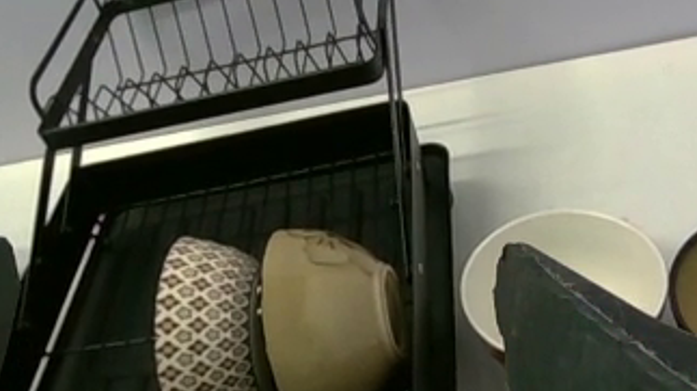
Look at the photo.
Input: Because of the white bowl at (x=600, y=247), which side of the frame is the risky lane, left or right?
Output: right
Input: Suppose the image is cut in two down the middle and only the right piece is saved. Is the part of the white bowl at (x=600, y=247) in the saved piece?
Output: yes
